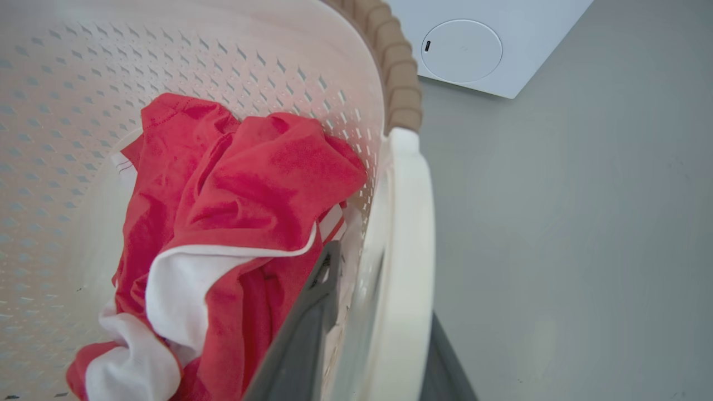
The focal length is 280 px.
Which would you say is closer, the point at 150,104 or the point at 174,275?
the point at 174,275

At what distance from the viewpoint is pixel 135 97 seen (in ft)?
0.623

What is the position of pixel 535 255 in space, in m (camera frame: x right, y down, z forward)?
(0.140, 0.044, 0.214)

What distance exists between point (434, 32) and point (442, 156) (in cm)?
9.5

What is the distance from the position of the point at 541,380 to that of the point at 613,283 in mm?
91

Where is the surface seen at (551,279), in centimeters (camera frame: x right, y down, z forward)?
(15.1, 6.2, 20.9)

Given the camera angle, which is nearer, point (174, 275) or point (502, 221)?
point (174, 275)

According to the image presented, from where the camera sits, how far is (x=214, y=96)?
0.547 ft

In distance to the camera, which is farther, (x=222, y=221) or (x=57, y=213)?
(x=57, y=213)

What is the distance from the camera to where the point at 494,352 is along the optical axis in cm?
20.3

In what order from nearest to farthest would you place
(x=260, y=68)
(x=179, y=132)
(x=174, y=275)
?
1. (x=174, y=275)
2. (x=260, y=68)
3. (x=179, y=132)

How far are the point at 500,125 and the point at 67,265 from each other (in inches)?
14.36

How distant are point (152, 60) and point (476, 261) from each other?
259 mm

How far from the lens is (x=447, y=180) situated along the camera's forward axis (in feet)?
0.756

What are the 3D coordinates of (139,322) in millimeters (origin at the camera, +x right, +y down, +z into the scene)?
(-91, 51, 113)

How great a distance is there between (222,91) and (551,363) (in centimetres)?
29.2

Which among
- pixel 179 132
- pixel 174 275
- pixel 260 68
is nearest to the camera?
pixel 174 275

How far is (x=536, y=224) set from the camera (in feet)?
0.716

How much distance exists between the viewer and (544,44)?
0.182m

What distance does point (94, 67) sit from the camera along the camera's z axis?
0.169 metres

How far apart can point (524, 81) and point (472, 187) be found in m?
0.094

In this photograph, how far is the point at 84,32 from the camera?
147 millimetres

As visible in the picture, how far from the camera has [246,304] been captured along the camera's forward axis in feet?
0.362
